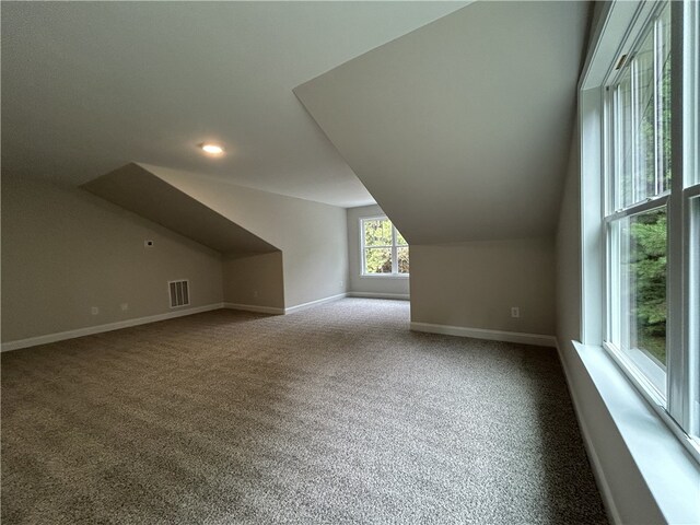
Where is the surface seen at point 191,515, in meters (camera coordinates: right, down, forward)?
(-0.72, 1.15, 1.32)

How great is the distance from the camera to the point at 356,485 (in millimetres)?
1457

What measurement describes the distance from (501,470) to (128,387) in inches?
119

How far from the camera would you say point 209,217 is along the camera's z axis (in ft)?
15.1

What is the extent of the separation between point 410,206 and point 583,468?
2517mm

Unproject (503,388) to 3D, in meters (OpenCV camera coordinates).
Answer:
(1.27, 1.05, 2.40)

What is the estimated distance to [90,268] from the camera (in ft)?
15.0

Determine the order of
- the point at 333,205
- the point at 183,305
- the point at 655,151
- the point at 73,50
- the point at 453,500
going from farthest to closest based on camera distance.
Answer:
1. the point at 333,205
2. the point at 183,305
3. the point at 73,50
4. the point at 453,500
5. the point at 655,151

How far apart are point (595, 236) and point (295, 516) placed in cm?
216

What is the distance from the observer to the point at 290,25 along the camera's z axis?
1507 millimetres

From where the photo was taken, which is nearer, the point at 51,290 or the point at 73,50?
the point at 73,50

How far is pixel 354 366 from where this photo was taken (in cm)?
294

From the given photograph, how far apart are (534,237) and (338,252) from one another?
4.44 meters

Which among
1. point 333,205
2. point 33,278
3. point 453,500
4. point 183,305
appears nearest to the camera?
point 453,500

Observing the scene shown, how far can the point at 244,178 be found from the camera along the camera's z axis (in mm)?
4297

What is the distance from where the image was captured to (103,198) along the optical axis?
4.70m

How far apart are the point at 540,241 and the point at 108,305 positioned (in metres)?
6.43

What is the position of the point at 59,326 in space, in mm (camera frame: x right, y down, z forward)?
(-4291, 945, 4277)

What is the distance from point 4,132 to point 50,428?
2.60 meters

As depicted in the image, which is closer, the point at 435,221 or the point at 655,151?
the point at 655,151

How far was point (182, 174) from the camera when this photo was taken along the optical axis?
395 cm

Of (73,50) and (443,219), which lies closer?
(73,50)

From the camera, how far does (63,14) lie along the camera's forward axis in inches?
54.7
